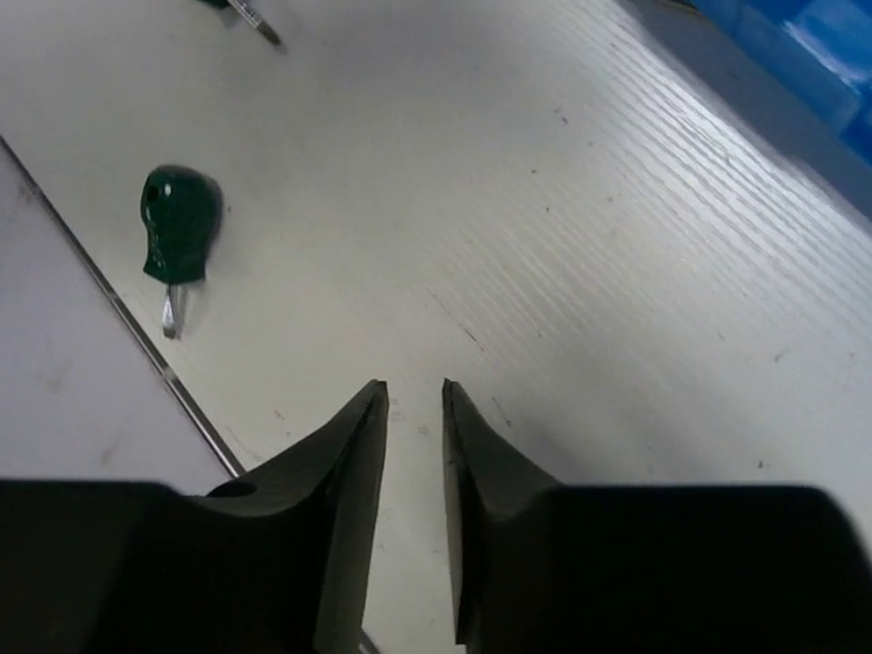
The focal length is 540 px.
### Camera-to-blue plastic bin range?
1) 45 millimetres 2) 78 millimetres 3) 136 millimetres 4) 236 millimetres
3)

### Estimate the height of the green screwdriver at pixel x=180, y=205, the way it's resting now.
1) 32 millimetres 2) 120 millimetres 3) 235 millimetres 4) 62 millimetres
1)

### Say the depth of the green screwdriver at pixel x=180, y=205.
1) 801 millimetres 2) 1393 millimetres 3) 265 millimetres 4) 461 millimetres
3)

